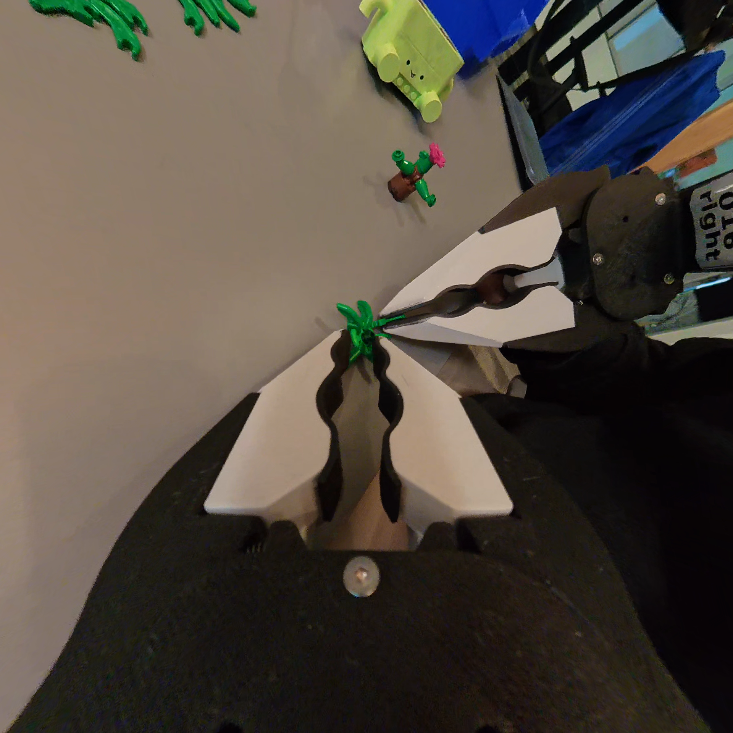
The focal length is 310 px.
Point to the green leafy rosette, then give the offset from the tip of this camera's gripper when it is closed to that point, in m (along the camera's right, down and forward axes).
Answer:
(360, 327), offset (-0.003, -0.006, 0.005)

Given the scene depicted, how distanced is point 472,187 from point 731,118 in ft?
8.68

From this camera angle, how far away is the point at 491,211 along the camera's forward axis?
1.094 feet

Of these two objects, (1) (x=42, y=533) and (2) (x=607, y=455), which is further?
(2) (x=607, y=455)

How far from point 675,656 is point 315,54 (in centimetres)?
37.5

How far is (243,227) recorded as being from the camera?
5.28 inches

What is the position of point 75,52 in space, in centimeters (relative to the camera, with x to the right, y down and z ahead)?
(-9.9, -10.7, 10.5)

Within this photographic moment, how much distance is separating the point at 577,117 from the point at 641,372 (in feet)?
6.12

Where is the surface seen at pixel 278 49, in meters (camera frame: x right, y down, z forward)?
(-0.048, -0.174, 0.169)

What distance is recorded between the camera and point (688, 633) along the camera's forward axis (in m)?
0.15

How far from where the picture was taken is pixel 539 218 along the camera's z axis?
0.15 m

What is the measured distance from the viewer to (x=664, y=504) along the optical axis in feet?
0.62

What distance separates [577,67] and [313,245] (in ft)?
6.80

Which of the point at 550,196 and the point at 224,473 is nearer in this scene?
the point at 224,473

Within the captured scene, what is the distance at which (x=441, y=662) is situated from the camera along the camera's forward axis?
42mm

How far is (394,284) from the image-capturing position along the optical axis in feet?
0.64

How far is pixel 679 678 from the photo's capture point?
0.14 m

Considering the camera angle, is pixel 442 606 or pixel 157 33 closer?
pixel 442 606
